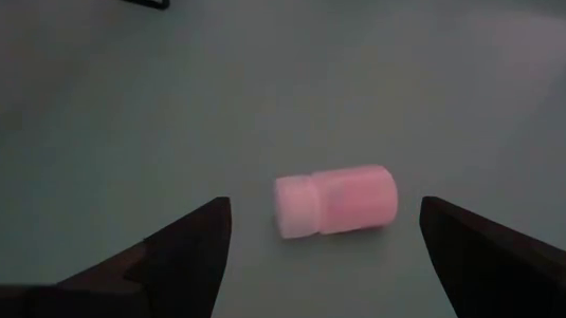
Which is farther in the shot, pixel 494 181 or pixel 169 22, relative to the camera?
pixel 169 22

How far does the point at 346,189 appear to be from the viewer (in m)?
0.176

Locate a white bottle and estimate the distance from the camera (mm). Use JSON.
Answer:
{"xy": [334, 201], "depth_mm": 175}

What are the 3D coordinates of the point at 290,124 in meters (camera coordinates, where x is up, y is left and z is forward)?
(0.025, -0.005, 0.246)

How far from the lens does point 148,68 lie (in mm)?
276

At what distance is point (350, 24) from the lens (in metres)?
0.345

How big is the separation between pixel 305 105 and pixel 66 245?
17.4 cm

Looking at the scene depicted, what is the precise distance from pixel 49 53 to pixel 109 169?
142 mm

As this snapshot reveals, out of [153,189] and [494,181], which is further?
[494,181]

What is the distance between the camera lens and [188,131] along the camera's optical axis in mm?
235

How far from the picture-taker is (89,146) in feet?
0.723

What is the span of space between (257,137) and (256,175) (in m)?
0.033

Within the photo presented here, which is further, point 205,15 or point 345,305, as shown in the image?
point 205,15

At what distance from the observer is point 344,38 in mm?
328

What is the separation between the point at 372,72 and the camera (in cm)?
29.5

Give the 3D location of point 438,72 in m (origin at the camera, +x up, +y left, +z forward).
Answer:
(0.078, -0.141, 0.302)

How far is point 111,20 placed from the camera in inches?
12.47

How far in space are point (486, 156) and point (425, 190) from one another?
6.3cm
